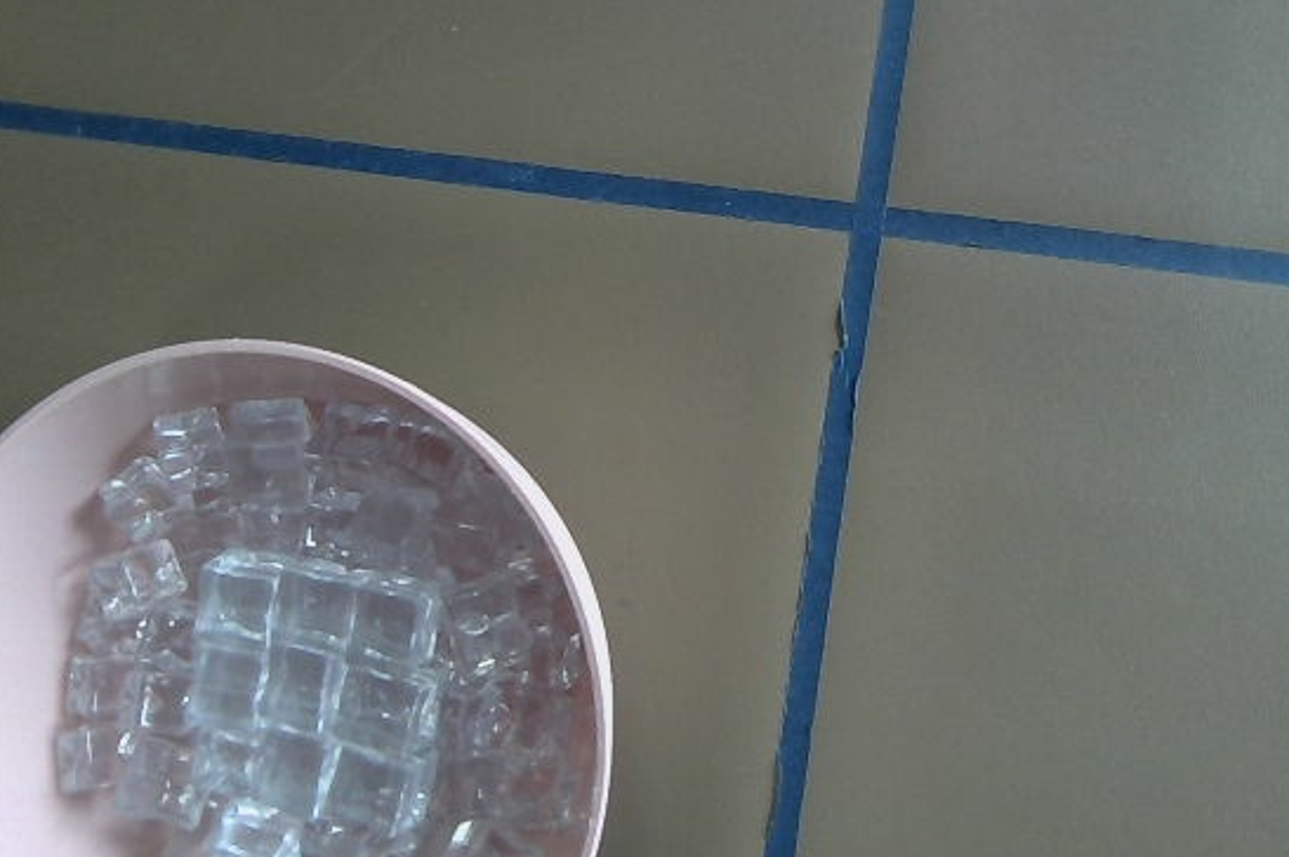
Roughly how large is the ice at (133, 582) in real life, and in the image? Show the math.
True span ≈ 2.7 cm
Edges: (94, 596), (176, 567)
Apparent span = √((176 − 94)² + (596 − 567)²) = 87 px
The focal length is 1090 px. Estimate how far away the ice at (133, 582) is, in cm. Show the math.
Distance = focal length × true span / apparent span = 1090 × 2.7 / 87 = 33.8 cm
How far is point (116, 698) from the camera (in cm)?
33.7
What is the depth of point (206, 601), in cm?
32.7
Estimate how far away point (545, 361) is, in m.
0.377
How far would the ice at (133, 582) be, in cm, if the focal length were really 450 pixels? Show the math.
Distance = focal length × true span / apparent span = 450 × 2.7 / 87 = 14.0 cm
